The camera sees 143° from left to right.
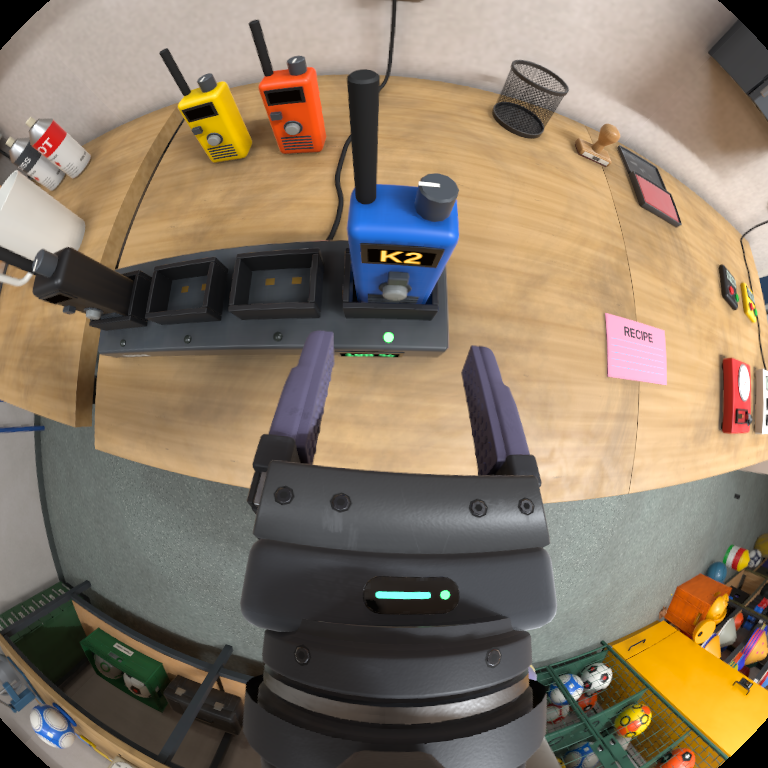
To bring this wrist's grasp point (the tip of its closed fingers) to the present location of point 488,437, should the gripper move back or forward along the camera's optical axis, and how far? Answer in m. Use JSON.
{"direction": "back", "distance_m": 0.033}

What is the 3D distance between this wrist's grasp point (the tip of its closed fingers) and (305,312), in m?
0.121

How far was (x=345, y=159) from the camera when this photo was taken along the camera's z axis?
0.960 feet

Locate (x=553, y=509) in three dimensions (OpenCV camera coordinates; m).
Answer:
(0.775, 0.574, 1.175)

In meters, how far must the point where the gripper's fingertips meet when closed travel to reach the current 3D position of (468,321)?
0.179

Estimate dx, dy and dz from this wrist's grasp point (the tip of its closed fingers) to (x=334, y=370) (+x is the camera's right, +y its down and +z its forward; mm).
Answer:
(-53, 1, 149)

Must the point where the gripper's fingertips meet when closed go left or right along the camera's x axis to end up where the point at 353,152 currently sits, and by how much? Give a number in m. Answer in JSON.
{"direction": "left", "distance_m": 0.019}

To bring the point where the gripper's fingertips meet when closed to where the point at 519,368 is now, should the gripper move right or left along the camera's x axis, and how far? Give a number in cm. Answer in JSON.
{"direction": "right", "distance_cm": 12.7}

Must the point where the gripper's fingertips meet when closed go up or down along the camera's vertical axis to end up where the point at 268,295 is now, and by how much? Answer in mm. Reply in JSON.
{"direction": "up", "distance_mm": 61}

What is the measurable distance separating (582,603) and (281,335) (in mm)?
1966

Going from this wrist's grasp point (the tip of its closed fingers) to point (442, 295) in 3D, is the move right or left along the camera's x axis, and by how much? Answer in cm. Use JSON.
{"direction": "right", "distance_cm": 4.1}

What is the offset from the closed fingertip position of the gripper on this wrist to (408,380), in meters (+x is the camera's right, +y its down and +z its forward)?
(0.015, 0.010, 0.151)

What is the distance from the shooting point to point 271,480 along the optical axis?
6.5 cm

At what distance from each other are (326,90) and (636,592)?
2609mm

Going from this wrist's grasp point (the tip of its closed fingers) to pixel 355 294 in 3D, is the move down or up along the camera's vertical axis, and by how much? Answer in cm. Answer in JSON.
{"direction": "up", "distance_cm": 6.0}

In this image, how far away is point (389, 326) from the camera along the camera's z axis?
0.242 meters

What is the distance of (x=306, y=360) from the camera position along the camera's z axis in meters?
0.108

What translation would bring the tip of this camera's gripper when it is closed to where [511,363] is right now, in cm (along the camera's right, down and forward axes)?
(11.9, -0.7, 15.5)

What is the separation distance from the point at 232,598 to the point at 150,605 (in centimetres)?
65.8

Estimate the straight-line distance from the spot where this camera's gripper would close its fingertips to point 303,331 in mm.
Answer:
134
